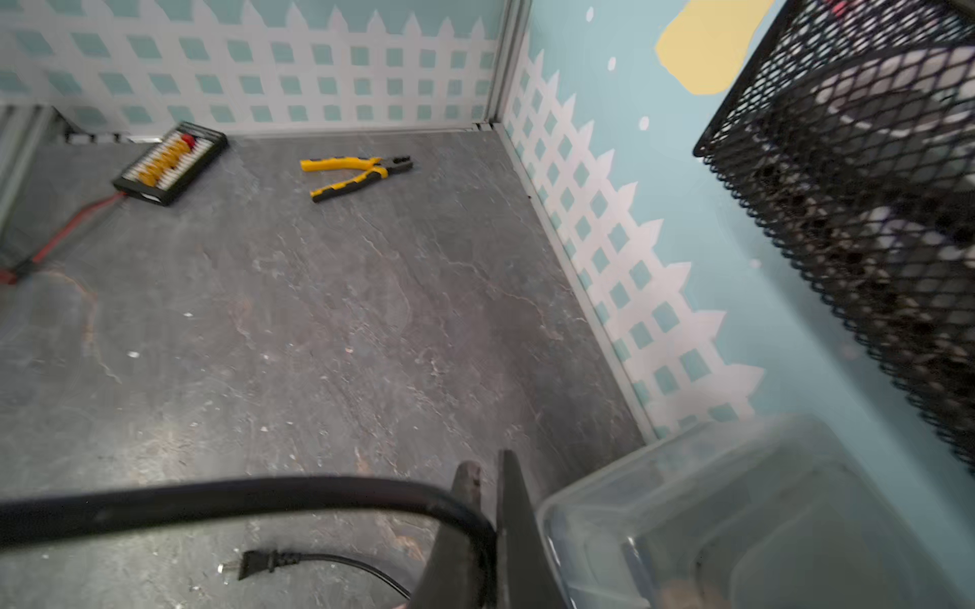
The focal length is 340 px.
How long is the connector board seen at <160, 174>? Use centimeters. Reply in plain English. The physical length of the connector board seen at <160, 174> comes to roughly 14.1cm.
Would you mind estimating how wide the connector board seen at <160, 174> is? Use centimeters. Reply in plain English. The connector board seen at <160, 174> has a width of 7.6cm.
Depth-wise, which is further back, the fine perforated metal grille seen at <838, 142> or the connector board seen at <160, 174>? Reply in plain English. Of the fine perforated metal grille seen at <838, 142> and the connector board seen at <160, 174>, the one farther from the camera is the connector board.
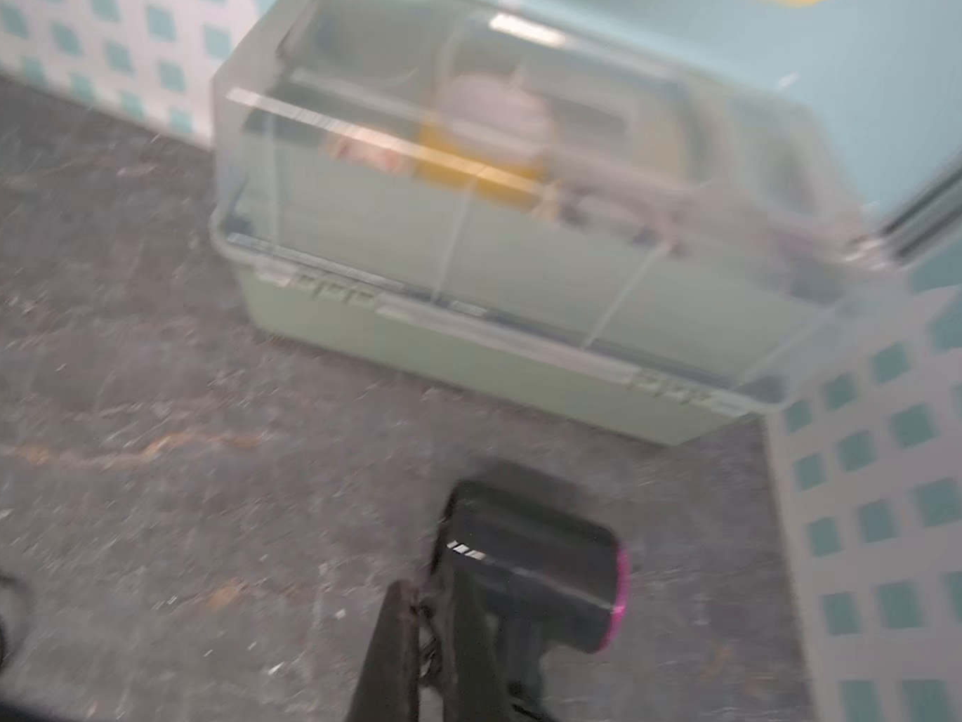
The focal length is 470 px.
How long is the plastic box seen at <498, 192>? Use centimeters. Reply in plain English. The physical length of the plastic box seen at <498, 192> comes to roughly 39.0cm.
